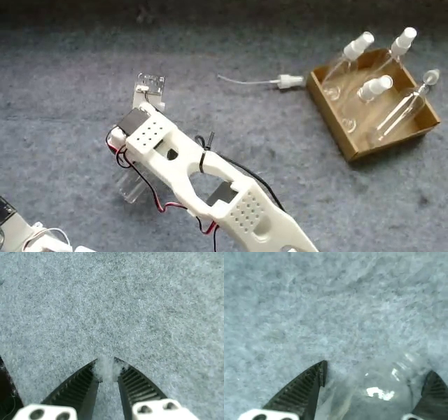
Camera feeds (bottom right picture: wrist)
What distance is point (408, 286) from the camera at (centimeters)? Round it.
9
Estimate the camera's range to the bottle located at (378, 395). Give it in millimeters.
113
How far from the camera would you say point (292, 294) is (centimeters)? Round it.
10
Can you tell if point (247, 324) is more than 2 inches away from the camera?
Yep.
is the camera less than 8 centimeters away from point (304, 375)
Nope.
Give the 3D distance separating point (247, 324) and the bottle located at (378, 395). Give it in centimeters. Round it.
11
